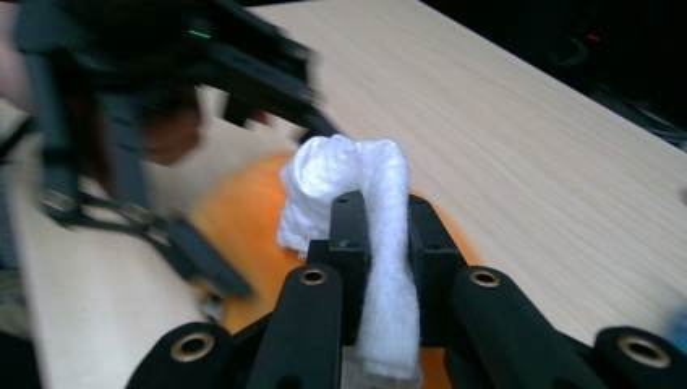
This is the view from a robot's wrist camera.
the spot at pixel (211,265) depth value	118 mm
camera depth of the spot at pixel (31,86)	118 mm
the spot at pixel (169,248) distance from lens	123 mm
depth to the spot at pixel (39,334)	188 mm
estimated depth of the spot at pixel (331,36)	481 mm
